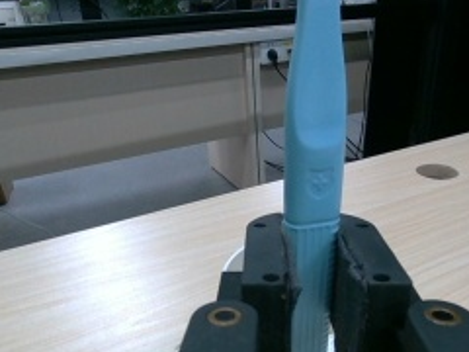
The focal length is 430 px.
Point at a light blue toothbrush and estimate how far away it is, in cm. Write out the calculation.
Pixel: (317, 132)
Edges: (283, 214), (340, 217)
Span in pixels = √((340 - 283)² + (217 - 214)²) = 57 px
Real span ≈ 1.2 cm
Distance from the camera = focal length · real span / span in pixels = 430 · 1.2 / 57 = 9.1 cm
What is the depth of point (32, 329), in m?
0.297
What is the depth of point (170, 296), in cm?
32.4
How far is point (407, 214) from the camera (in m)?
0.422
